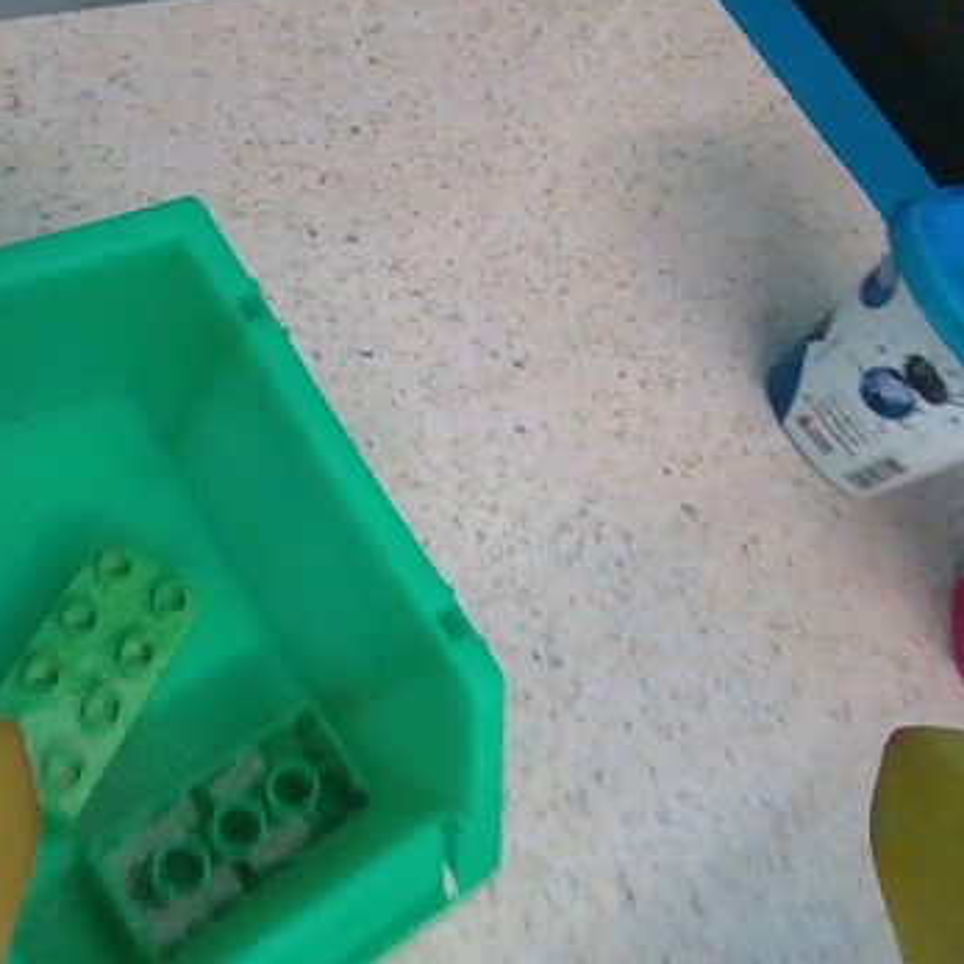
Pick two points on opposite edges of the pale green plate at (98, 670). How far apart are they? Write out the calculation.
True size ≈ 3.1 cm
Edges: (29, 645), (139, 710)
Apparent size = sqrt((139 - 29)^2 + (710 - 645)^2) = 128 px
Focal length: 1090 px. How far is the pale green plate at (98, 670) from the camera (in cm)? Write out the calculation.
Distance from the camera = focal length * true size / apparent size = 1090 * 3.1 / 128 = 26.4 cm
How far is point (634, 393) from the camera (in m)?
0.406
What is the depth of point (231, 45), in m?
0.408
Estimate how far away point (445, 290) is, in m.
0.393
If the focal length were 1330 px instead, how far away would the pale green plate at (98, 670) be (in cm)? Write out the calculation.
Distance from the camera = focal length * true size / apparent size = 1330 * 3.1 / 128 = 32.2 cm
